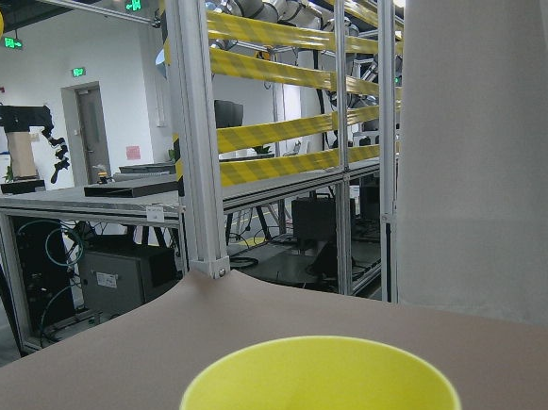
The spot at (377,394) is 7.2 cm above the table.
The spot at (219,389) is 8.2 cm above the table.
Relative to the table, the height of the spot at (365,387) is 7.3 cm.
